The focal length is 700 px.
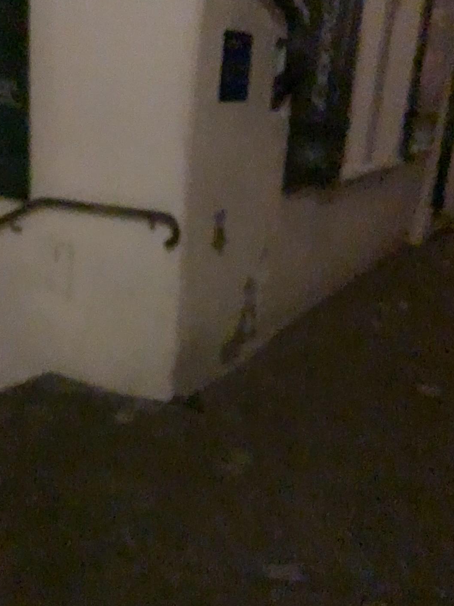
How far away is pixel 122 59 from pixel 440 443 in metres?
2.13

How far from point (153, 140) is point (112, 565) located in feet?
5.40

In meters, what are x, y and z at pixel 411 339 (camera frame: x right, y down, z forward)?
(1.14, 0.23, 4.36)

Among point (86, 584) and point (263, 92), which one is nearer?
point (86, 584)

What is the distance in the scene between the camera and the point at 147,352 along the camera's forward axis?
311cm

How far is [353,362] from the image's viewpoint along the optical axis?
153 inches

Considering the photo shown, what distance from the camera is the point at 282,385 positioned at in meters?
3.49

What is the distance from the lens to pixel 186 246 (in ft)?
9.72

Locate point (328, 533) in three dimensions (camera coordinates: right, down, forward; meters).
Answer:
(0.34, 0.77, 2.36)

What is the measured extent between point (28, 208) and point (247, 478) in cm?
167

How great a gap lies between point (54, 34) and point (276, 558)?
2305 mm

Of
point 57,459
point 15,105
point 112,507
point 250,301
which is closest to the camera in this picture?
point 112,507

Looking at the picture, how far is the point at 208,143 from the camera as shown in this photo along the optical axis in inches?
114

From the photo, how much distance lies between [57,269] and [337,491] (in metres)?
1.64

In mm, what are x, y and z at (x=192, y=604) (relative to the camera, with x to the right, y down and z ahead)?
(-97, 851, 1973)

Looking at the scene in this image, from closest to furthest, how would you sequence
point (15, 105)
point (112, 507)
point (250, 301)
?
point (112, 507)
point (15, 105)
point (250, 301)

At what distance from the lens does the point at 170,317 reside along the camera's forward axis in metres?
3.02

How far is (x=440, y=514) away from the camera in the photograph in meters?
2.56

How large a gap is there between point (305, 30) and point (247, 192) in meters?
0.89

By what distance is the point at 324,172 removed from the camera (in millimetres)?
3996

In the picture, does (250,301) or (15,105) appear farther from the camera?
(250,301)

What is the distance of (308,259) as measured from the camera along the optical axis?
4.34m

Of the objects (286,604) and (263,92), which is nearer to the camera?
(286,604)
